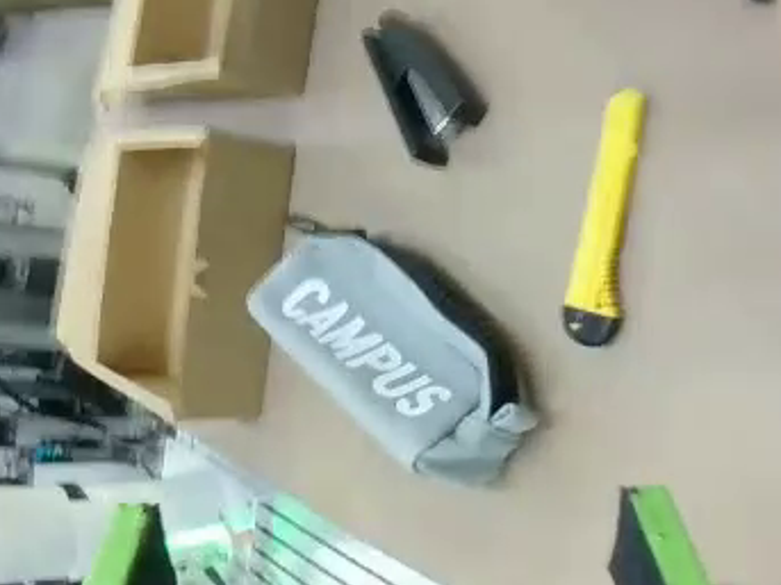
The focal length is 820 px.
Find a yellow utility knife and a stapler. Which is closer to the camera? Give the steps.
Yellow utility knife: at (590, 301), depth ≈ 44.9 cm
Stapler: at (433, 101), depth ≈ 53.8 cm
Compare the depths: 44.9 < 53.8
Answer: yellow utility knife
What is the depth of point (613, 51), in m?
0.459
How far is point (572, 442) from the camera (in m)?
0.463
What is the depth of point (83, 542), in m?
0.879
